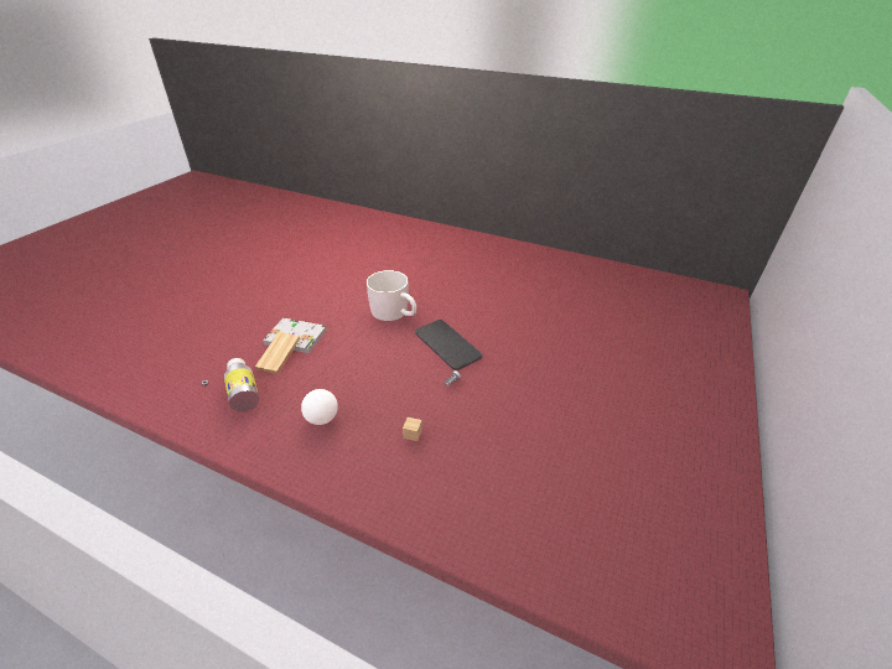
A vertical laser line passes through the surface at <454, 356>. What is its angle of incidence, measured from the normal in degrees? 1 deg
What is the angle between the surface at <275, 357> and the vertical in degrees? 80 deg
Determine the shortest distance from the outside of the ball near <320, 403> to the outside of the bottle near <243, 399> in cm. 8.2 centimetres
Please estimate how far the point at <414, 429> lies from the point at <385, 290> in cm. 39.7 centimetres
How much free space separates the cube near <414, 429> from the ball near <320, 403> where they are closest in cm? 11.3 centimetres
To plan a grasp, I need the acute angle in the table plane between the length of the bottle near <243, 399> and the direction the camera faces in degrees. 27 deg
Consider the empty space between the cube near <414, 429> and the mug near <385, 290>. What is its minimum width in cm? 27.1 centimetres
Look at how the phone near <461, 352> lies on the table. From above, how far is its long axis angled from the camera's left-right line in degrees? 54 deg
